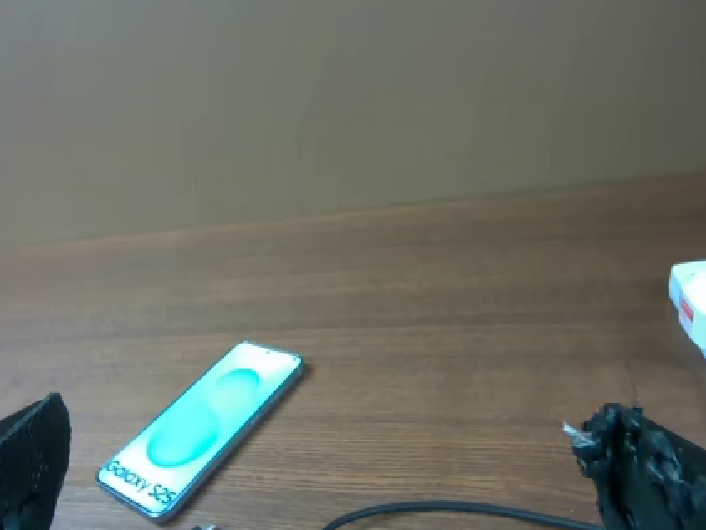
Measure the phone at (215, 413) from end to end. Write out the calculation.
True size ≈ 14.3 cm
Edge pixels: (127, 502), (279, 349)
Apparent size = √((279 - 127)² + (502 - 349)²) = 216 px
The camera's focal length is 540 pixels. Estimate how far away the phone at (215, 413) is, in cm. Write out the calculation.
Depth = focal length × true size / apparent size = 540 × 14.3 / 216 = 35.8 cm
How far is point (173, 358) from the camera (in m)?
0.447
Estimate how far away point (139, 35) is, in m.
0.604
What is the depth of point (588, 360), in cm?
34.9
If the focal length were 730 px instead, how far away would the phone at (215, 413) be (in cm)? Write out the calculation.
Depth = focal length × true size / apparent size = 730 × 14.3 / 216 = 48.3 cm
